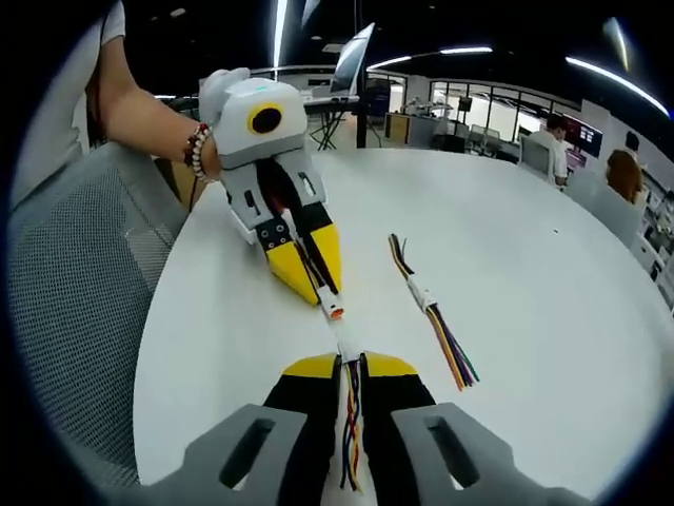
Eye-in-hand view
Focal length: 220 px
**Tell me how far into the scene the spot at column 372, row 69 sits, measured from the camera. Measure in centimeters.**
About 450.8 cm.

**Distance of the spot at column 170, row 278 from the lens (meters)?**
About 0.175 m.

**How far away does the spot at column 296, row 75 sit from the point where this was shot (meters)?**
About 4.529 m.

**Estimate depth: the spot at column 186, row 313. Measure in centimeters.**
About 14.6 cm.

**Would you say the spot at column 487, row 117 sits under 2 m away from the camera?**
No.

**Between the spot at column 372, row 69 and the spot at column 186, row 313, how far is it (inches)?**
About 271.2 in.

